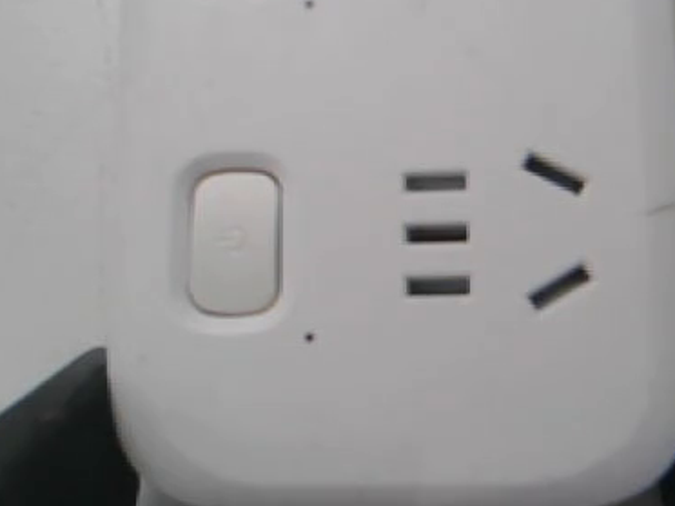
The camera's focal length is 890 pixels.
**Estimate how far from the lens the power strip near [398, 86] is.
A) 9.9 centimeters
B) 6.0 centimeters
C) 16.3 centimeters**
A

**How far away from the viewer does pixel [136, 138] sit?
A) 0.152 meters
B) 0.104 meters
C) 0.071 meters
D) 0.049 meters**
B

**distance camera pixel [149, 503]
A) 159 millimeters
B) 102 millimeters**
B

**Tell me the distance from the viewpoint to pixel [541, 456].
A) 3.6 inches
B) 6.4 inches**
A

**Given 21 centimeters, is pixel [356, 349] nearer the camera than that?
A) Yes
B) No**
A

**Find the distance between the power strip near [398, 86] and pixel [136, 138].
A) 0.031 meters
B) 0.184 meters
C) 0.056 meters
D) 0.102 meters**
A

